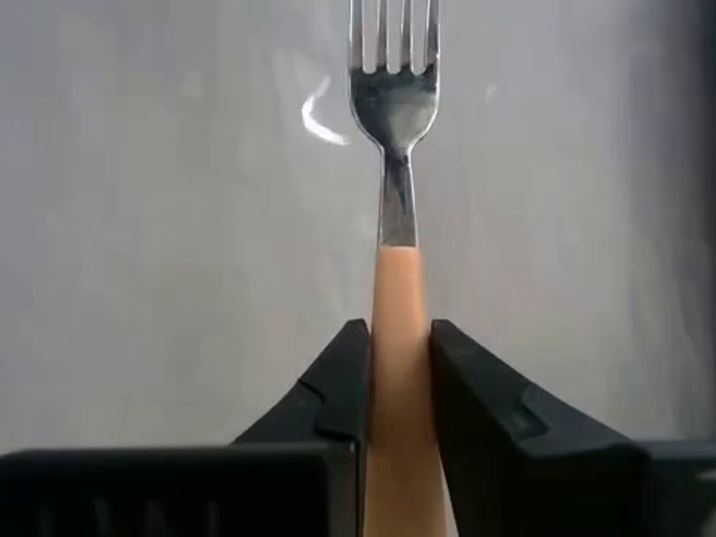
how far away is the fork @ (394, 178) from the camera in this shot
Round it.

12 cm

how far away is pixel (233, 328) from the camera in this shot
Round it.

18 cm

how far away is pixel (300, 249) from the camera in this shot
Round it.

18 cm

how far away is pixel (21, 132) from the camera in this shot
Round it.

24 cm

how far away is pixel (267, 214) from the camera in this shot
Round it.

19 cm

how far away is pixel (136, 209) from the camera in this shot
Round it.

21 cm

